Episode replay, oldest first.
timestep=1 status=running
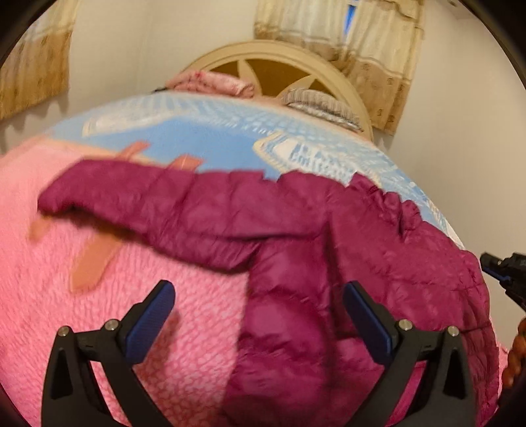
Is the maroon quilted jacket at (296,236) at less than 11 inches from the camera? yes
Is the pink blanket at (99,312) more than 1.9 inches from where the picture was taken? yes
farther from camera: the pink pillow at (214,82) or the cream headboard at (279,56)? the cream headboard
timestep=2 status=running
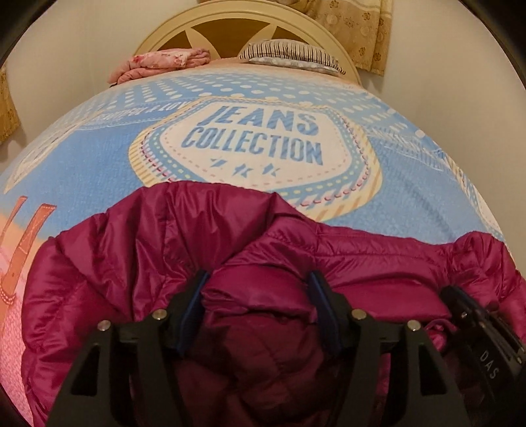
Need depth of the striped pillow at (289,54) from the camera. 32.7 inches
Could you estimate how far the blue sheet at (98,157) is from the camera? 8.1 inches
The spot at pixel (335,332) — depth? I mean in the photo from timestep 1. 4.8 inches
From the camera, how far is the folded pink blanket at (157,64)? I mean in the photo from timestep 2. 27.8 inches
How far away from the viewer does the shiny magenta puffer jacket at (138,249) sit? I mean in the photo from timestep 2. 3.9 inches
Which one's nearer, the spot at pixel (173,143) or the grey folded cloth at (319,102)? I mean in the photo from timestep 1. the spot at pixel (173,143)
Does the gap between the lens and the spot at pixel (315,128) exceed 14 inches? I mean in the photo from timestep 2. no
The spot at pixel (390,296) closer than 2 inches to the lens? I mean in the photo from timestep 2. no
